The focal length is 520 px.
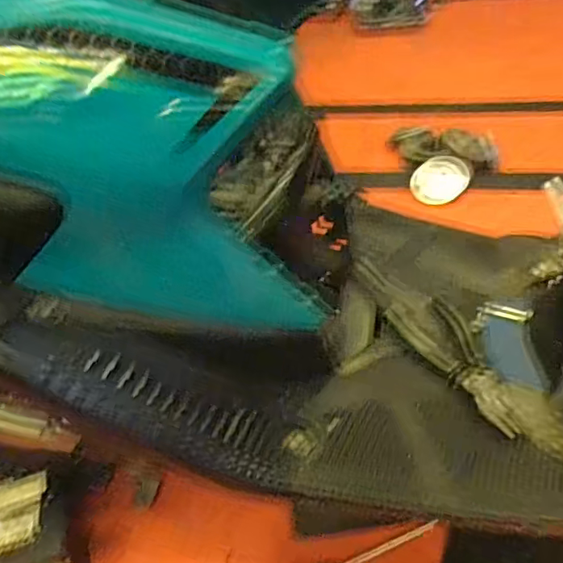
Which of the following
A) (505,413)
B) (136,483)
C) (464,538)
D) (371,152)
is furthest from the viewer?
(371,152)

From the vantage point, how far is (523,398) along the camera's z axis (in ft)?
1.659

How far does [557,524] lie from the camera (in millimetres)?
437

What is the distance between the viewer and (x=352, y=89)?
6.493 ft

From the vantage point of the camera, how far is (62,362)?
0.325 m

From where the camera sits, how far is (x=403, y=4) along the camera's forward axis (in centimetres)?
233.5

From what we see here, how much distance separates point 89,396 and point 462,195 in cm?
112.4

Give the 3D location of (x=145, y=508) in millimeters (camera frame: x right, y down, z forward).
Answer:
(-188, 314, 712)

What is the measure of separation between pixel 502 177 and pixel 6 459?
1.234 m

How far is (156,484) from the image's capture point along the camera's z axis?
0.725 m

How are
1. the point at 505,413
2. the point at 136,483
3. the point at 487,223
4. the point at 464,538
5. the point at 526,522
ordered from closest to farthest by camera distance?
the point at 526,522 → the point at 505,413 → the point at 464,538 → the point at 136,483 → the point at 487,223

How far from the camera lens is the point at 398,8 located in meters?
2.329

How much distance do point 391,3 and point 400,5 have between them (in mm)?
65

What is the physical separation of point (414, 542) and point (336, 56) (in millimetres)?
1813

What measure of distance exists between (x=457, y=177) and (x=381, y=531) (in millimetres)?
868

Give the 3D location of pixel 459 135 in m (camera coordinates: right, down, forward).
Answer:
(0.461, -0.378, 1.336)

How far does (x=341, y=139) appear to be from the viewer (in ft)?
6.389

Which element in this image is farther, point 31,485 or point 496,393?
point 31,485

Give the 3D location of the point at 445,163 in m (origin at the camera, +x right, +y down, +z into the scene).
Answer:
(0.396, -0.285, 1.243)

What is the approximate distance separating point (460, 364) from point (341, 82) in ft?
5.527

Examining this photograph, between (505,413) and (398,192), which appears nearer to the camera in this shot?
(505,413)

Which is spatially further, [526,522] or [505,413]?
[505,413]

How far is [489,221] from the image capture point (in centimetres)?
126.6
